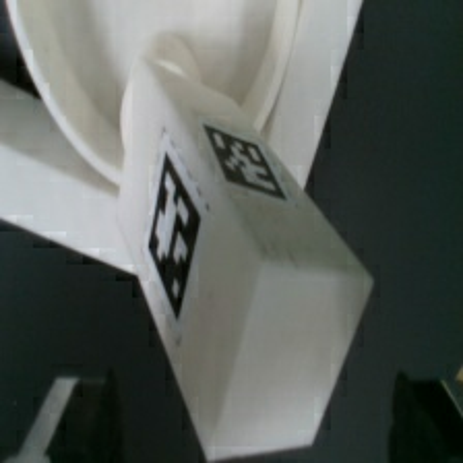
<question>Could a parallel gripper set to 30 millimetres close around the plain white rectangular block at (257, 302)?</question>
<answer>nope</answer>
